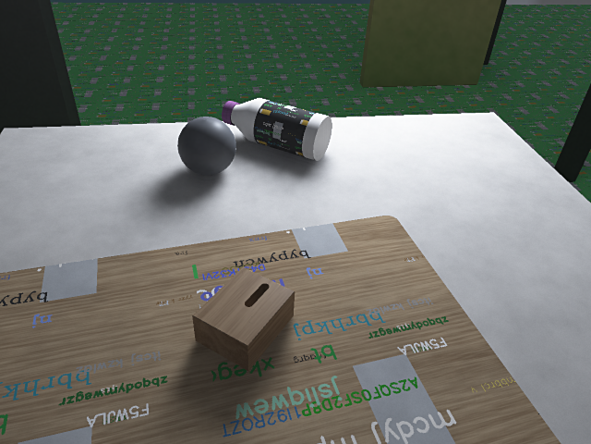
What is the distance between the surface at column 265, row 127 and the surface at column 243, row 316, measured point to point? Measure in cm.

29.7 cm

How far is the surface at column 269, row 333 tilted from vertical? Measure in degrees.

0 degrees

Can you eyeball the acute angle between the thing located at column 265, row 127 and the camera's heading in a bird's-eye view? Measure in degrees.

65 degrees

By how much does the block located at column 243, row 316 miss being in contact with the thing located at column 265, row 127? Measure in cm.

22.1 cm

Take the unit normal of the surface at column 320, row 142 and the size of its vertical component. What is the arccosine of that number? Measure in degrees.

90 degrees

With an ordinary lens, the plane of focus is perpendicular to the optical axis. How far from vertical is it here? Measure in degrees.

38 degrees

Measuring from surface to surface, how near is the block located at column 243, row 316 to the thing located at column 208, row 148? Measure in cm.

17.2 cm

